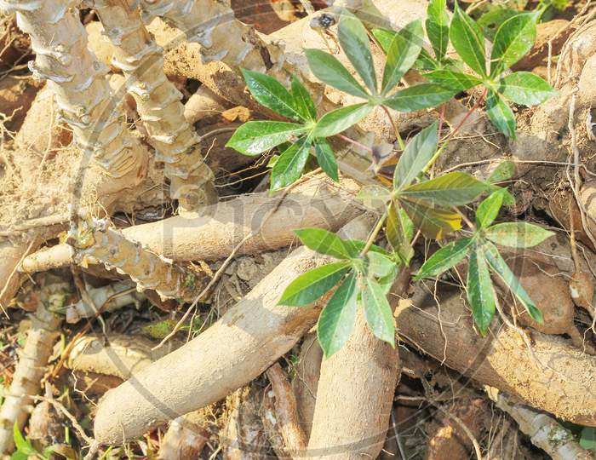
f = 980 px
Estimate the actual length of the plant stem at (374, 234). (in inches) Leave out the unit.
1.7

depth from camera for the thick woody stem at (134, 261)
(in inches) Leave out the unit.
37.8

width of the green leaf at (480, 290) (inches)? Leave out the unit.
0.9

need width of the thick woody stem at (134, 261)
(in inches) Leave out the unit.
1.2

